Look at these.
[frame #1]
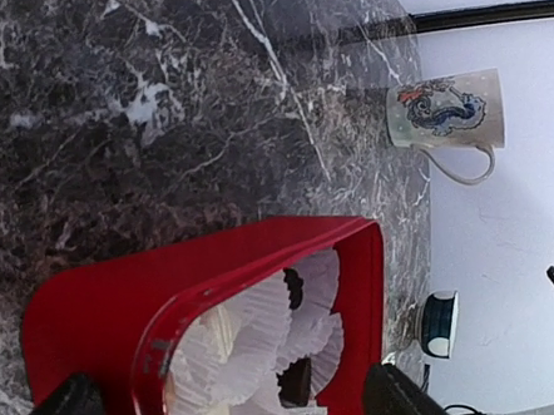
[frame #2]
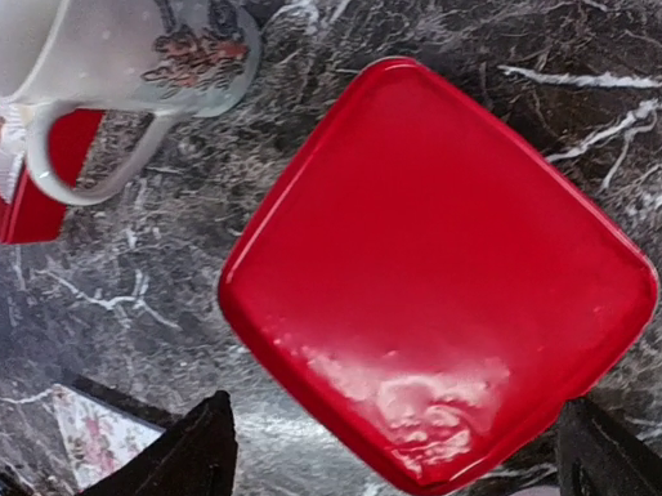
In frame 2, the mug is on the left.
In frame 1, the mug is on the right.
